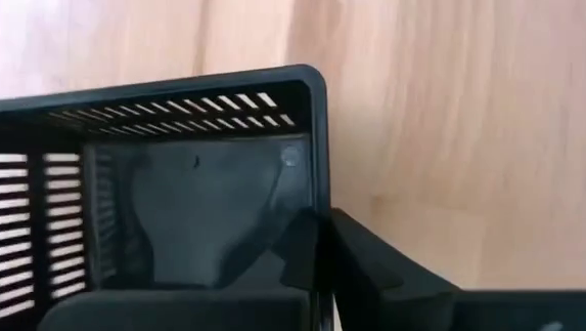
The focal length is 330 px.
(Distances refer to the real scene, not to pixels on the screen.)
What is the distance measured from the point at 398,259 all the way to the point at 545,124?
0.11 meters

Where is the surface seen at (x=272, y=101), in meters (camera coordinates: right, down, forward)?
(-0.007, -0.022, 0.115)

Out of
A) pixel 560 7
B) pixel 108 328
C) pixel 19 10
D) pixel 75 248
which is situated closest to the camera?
pixel 108 328

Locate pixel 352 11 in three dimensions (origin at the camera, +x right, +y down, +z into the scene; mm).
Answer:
(26, -68, 147)

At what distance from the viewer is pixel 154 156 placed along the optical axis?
17.4cm

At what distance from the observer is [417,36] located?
141mm

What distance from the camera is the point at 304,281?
0.202ft

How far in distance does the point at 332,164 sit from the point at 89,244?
13.3cm

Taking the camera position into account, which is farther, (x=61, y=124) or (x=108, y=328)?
(x=61, y=124)

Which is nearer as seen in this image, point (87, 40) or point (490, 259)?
point (490, 259)

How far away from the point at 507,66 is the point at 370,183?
0.238 ft

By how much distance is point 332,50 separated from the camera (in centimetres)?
14.9

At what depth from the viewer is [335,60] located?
5.85 inches

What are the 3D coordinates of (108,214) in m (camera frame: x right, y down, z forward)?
(-0.099, 0.026, 0.176)

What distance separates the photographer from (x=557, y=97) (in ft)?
0.43

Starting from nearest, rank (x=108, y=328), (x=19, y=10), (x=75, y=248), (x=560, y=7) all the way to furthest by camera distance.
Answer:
(x=108, y=328) < (x=560, y=7) < (x=75, y=248) < (x=19, y=10)

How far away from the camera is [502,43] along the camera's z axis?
0.13 metres

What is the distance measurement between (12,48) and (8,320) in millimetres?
148

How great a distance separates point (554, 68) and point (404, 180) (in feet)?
0.24

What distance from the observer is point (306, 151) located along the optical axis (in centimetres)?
15.3

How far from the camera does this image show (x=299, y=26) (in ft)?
0.50

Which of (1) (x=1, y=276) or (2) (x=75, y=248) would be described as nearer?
(1) (x=1, y=276)

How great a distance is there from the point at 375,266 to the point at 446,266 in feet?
0.30
